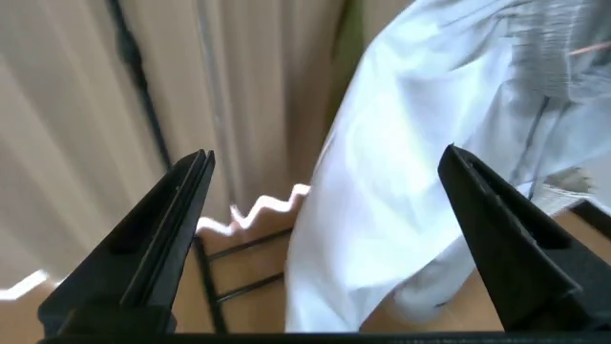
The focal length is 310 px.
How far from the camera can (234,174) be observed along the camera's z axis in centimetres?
108.2

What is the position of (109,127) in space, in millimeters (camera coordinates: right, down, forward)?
(-504, -116, 816)

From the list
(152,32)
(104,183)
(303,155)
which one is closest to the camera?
(152,32)

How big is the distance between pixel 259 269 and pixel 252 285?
6.3 centimetres

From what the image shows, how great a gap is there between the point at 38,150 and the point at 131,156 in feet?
0.679

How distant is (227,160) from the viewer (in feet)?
3.348

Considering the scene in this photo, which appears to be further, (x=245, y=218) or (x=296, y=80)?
(x=245, y=218)

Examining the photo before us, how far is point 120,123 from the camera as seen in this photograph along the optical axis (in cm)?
81.4

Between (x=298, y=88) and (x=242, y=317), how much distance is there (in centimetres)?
76.1

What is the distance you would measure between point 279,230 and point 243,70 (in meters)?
0.654

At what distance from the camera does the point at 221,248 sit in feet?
3.874

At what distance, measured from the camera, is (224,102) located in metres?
0.866

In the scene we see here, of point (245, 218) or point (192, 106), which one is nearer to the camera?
point (192, 106)

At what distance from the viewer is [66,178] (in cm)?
84.6

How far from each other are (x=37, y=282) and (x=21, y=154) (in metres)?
0.546

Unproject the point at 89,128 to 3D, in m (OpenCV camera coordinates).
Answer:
(-0.539, -0.110, 0.789)

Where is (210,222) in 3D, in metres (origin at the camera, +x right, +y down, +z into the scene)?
(-0.351, 0.198, 1.215)

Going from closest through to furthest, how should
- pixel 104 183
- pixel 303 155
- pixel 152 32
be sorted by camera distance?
1. pixel 152 32
2. pixel 104 183
3. pixel 303 155

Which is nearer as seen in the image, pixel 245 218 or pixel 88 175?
pixel 88 175

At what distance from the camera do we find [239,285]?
1.084m

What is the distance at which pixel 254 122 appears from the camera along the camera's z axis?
0.997 meters

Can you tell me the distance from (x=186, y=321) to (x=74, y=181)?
544 millimetres

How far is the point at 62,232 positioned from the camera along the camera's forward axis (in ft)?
3.252
